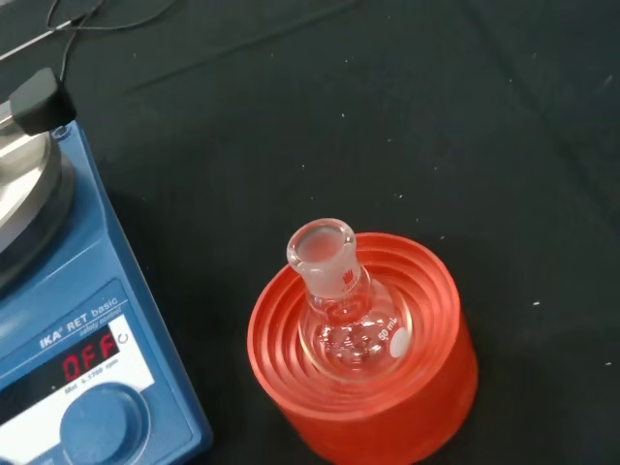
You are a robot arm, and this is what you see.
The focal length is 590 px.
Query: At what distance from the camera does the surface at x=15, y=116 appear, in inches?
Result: Roughly 12.6 in from the viewpoint.
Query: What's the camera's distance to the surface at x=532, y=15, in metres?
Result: 0.428 m or so.
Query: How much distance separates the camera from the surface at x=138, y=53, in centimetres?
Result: Its depth is about 58.1 cm.
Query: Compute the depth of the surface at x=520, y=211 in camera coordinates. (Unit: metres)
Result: 0.321 m, roughly.
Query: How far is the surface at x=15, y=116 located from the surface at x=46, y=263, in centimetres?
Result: 8.1 cm or so.
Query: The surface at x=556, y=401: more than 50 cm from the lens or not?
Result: No.
